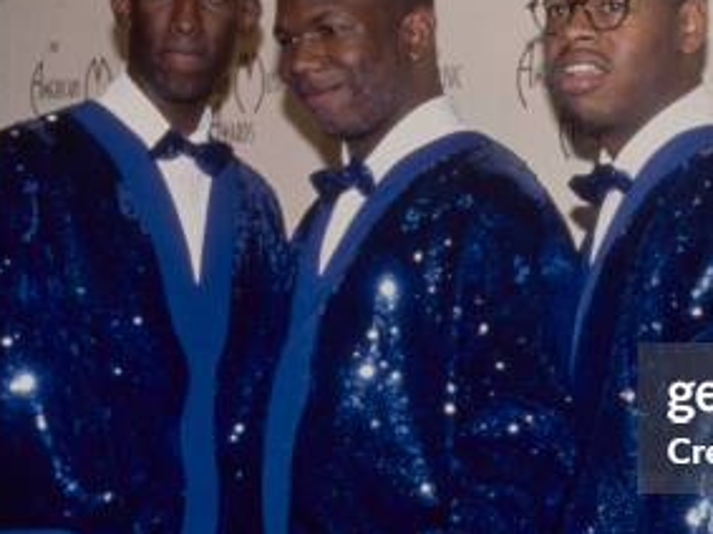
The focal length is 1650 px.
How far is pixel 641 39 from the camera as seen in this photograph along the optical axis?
2.05 m

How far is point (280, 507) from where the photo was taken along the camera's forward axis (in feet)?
6.85

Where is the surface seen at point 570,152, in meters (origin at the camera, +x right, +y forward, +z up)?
(0.36, 2.72, 0.19)

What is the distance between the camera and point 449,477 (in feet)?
6.53

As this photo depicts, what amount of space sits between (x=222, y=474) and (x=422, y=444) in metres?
0.37

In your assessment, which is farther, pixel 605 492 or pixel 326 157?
pixel 326 157

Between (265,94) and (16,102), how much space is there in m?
0.64

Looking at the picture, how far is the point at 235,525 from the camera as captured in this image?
7.45 ft

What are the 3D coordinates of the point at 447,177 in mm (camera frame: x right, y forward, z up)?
(115, 2079, 113)

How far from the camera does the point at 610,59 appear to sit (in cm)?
204

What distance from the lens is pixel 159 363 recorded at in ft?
7.24

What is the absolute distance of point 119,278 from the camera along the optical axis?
2.21 metres

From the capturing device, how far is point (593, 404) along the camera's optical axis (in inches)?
75.6

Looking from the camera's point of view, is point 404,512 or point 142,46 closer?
point 404,512

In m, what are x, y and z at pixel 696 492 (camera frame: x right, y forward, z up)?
(0.37, 1.78, -0.25)

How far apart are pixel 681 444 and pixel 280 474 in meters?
0.54

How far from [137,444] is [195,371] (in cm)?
13

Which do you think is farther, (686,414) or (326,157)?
(326,157)

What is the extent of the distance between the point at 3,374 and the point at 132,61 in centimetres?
49

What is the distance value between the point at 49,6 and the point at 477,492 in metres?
1.86

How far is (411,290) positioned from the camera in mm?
2032

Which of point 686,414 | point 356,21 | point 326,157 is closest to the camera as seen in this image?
point 686,414

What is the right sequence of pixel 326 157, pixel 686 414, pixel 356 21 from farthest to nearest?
pixel 326 157, pixel 356 21, pixel 686 414
